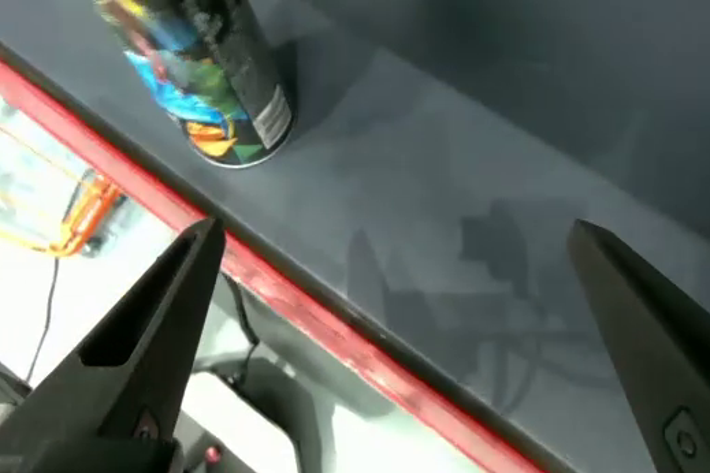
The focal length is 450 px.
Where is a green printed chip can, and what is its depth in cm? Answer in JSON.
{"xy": [218, 82], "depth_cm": 21.2}
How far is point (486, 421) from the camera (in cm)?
23.9
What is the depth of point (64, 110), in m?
0.298
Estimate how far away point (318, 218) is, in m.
0.270
